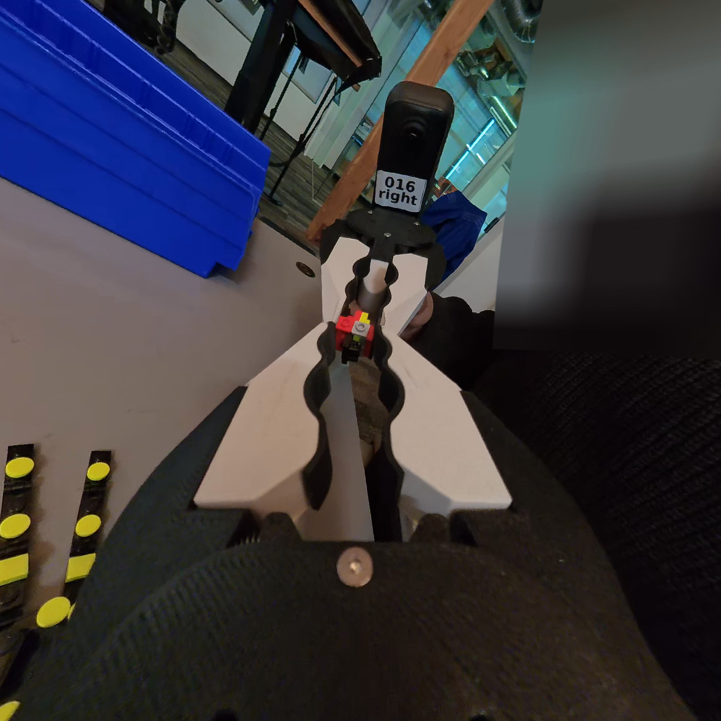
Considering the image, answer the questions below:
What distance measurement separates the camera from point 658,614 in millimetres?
146

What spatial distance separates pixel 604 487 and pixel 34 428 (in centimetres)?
31.4

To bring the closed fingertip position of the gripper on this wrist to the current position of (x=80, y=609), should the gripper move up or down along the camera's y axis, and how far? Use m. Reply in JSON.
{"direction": "down", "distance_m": 0.054}

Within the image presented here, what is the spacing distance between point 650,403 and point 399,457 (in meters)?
0.199

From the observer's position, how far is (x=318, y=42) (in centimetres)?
114.2

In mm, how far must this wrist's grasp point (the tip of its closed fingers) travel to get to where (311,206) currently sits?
3818

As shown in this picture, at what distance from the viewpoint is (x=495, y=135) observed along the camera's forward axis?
16.173ft

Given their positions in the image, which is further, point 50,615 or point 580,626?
point 50,615

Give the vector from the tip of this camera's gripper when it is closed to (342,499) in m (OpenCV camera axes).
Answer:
(-0.014, 0.120, 0.078)

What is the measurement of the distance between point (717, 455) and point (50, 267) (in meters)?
0.406

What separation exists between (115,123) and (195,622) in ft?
0.963

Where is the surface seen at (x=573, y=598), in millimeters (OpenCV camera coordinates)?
(35, 39, 50)

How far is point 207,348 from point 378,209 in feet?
0.603

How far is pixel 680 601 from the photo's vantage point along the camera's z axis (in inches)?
5.61

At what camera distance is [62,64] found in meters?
0.183

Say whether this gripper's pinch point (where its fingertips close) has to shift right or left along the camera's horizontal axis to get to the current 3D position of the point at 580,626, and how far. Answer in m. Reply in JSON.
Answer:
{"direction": "right", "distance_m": 0.032}

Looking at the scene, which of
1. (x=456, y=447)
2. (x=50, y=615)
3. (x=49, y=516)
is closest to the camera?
(x=456, y=447)

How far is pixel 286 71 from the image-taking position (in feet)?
14.331

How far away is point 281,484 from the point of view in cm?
6.7

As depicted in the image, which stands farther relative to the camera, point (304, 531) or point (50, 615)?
point (304, 531)

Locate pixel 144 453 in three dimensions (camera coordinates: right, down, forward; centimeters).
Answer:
(-11.9, 5.1, 16.6)

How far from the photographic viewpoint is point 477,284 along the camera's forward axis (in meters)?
2.844

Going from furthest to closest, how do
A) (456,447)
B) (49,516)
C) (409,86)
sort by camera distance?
(409,86)
(49,516)
(456,447)

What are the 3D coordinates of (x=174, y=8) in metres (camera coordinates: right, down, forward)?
(-1.343, -2.549, 2.188)

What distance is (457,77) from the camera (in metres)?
4.852

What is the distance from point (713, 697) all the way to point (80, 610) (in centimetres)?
24.5
